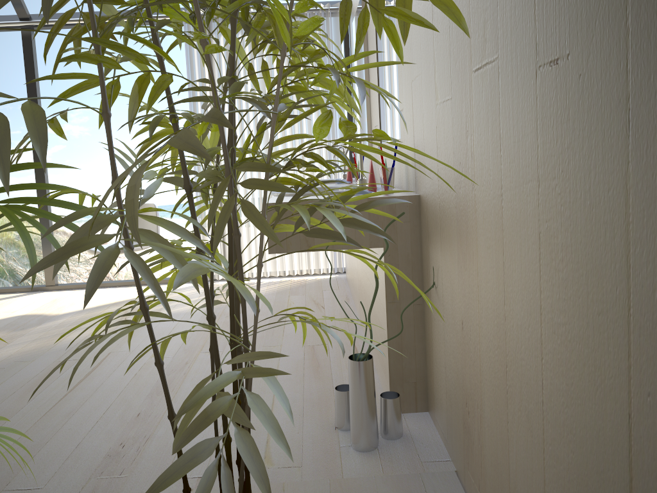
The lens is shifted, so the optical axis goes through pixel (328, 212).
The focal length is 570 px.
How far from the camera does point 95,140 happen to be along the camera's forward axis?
1392cm

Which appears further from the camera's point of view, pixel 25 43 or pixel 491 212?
pixel 25 43

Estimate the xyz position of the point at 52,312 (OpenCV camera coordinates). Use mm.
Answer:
(-1839, 671, 3790)

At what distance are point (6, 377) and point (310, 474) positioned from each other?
1700mm

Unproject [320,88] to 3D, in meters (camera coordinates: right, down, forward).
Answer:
(-0.06, -0.96, 4.39)

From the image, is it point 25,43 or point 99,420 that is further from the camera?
point 25,43

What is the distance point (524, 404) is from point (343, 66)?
0.71 m

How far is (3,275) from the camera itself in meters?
13.0

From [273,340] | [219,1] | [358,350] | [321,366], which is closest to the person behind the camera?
[219,1]

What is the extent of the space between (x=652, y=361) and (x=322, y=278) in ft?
12.6

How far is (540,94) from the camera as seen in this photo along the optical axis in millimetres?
910

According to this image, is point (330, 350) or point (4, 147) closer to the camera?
point (4, 147)

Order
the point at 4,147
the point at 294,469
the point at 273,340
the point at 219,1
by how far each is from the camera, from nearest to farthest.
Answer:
1. the point at 4,147
2. the point at 219,1
3. the point at 294,469
4. the point at 273,340

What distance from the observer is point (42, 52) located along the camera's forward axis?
1330cm

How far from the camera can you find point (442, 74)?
1.55 meters

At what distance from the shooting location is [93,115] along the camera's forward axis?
45.5 feet

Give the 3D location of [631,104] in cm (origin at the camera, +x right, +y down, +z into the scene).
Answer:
(35, -12, 66)

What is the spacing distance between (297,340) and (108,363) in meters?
0.92

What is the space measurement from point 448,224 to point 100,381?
1761 millimetres

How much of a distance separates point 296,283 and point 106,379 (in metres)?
1.97

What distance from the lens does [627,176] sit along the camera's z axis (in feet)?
2.21

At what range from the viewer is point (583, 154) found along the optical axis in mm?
778

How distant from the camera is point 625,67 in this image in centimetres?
67
